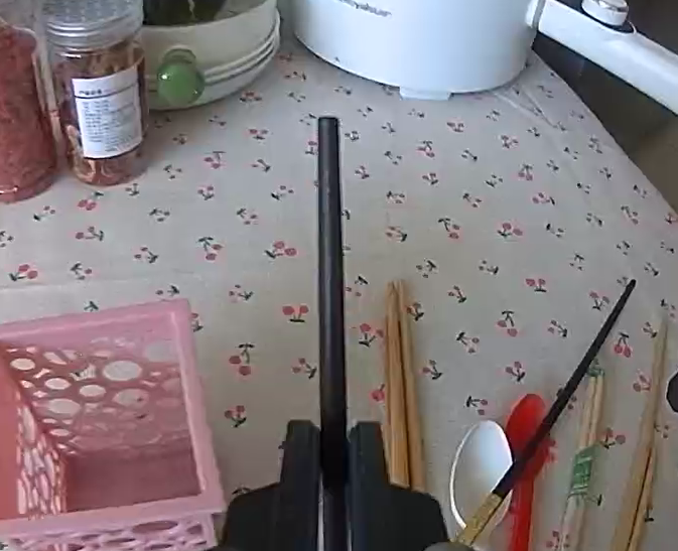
Which lies at the greater depth: the point at (475,536) or the point at (86,59)?
The point at (86,59).

How distant is the point at (75,295) from the point at (86,59) in centimetres?
~13.1cm.

What distance is the point at (216,348) from the camera at in centimetres?
~31.4cm.

Do you think the point at (75,295) or the point at (412,145) is closer to the camera?
The point at (75,295).

Could you tell me how far apart the point at (605,314) and the point at (216,348) really are in centimetres?
~23.5cm.

please estimate depth for the point at (605,314)
I need it in centimetres.
~36.1cm.

